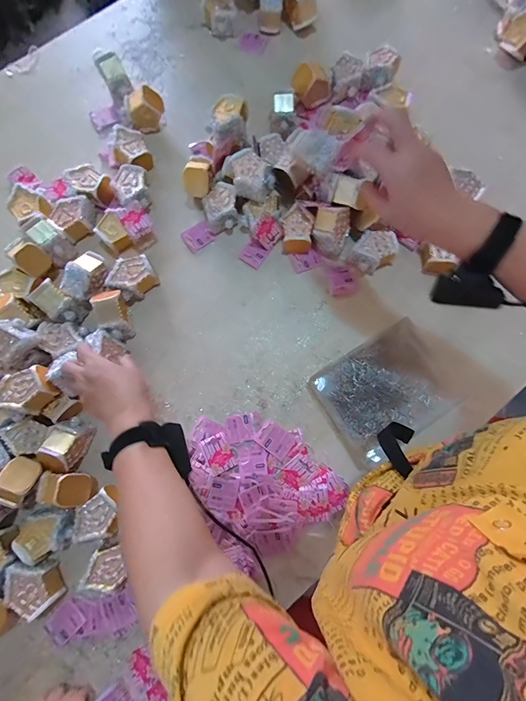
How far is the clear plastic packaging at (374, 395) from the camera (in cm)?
59.4
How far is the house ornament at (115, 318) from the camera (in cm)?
59.3
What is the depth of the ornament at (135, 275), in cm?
62.2
